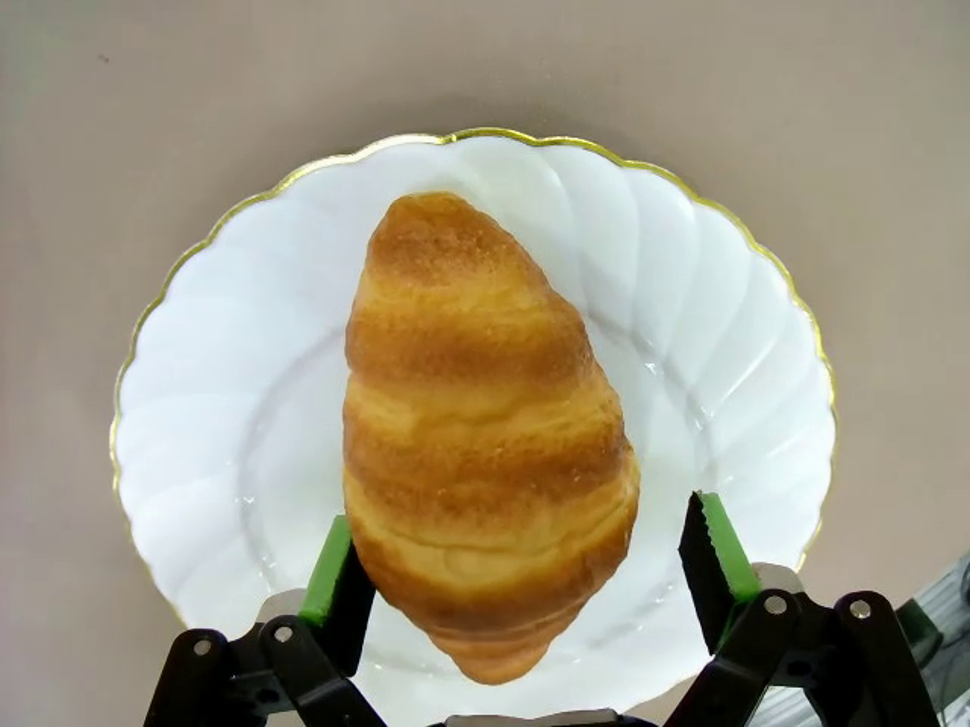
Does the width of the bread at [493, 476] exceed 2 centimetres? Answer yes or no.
Yes.

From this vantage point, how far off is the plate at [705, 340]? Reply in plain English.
Somewhere near 13.3 centimetres.

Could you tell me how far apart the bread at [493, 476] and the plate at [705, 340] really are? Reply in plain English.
About 6.8 centimetres.

